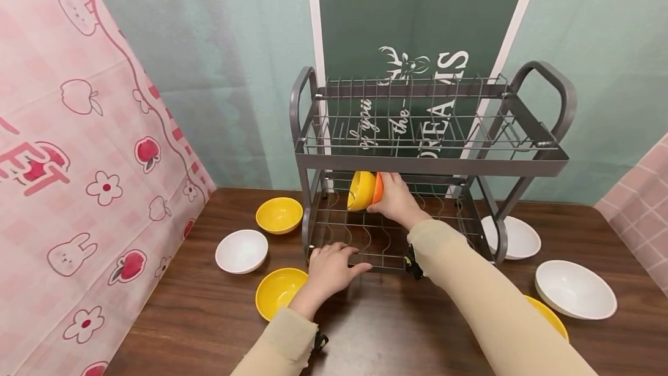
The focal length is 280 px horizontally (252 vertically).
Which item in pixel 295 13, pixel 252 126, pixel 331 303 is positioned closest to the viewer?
pixel 295 13

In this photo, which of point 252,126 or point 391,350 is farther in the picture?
point 252,126

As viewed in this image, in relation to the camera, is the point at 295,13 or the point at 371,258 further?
the point at 371,258

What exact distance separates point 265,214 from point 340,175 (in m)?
0.232

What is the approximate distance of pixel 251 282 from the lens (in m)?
0.605

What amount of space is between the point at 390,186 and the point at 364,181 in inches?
2.97

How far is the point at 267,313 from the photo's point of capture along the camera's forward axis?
1.726ft

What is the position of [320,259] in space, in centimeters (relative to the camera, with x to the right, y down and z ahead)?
(-2.5, 14.3, 51.3)

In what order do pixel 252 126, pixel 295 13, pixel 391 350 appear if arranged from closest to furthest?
1. pixel 295 13
2. pixel 391 350
3. pixel 252 126

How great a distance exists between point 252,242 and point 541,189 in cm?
68.7

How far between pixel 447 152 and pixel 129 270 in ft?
2.368

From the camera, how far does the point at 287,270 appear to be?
0.538 meters

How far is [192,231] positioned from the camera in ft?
2.326

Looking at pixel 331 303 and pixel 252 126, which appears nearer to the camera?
pixel 331 303

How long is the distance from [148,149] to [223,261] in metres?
0.293

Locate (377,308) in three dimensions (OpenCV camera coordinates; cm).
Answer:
(8.4, 25.9, 56.2)

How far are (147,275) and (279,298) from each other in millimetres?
284

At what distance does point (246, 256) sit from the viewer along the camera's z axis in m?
0.584

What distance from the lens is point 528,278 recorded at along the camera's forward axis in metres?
0.590

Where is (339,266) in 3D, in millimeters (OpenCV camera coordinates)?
(9, 146, 481)

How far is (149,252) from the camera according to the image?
56.1cm

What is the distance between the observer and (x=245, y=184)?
31.65 inches

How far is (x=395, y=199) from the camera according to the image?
524 millimetres
